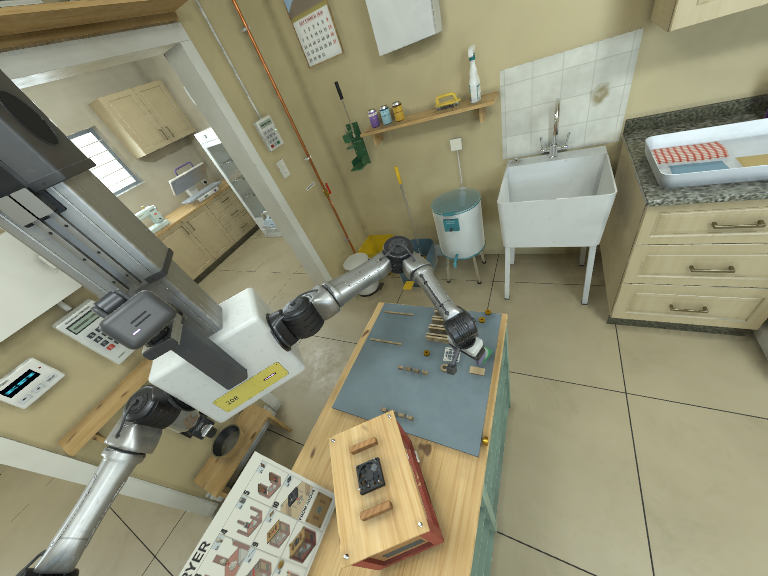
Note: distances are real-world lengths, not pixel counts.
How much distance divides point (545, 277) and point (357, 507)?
217.7cm

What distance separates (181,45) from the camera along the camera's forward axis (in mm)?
1453

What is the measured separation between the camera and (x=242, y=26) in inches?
68.60

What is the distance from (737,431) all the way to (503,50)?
223.8cm

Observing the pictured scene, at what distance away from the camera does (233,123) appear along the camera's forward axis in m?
1.712

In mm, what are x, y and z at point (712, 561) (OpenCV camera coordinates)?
(1227, 1022, 1042)

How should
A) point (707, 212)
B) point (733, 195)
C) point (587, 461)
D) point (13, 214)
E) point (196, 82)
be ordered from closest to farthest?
point (13, 214) < point (733, 195) < point (707, 212) < point (587, 461) < point (196, 82)

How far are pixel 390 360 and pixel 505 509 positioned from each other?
3.138 feet

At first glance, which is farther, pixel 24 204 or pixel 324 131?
pixel 324 131

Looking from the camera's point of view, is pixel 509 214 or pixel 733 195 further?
pixel 509 214

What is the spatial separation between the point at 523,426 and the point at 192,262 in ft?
14.796

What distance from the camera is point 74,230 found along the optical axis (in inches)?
19.82

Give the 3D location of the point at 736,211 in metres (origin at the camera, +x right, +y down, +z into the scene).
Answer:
(1.424, -0.309, 1.127)

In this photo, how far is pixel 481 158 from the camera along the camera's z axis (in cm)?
205.9

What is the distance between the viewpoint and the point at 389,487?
24.76 inches

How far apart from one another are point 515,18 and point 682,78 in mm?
902

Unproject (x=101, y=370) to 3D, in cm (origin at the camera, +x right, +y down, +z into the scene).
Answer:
(-127.6, 37.3, 126.1)

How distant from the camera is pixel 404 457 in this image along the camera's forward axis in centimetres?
66.3

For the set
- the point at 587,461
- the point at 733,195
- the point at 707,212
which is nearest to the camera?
the point at 733,195

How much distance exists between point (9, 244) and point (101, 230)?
34.62 inches

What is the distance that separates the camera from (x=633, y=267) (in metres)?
1.446

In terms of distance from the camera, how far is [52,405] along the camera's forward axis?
1137 mm

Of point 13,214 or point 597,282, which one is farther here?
point 597,282
